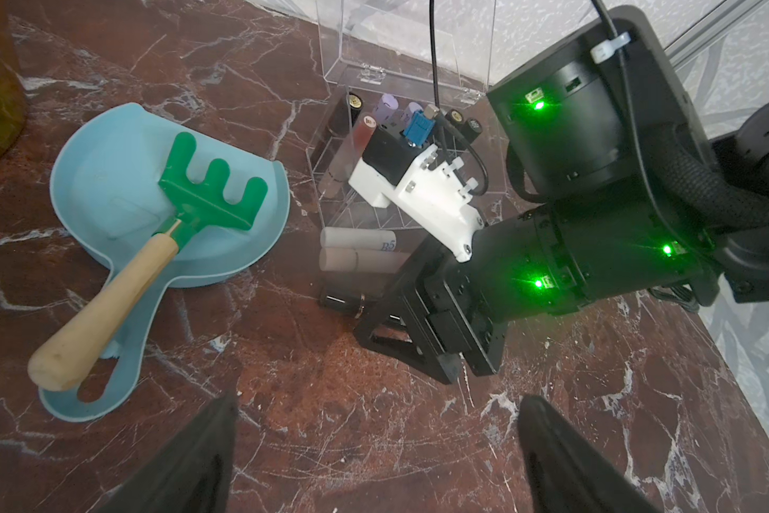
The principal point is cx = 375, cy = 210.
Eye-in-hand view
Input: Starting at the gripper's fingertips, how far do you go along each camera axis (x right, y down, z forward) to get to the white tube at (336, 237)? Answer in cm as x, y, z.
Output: -3.2, -3.1, 20.6
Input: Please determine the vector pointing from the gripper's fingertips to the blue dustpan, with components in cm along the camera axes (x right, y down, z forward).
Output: -18.1, -5.6, 14.8
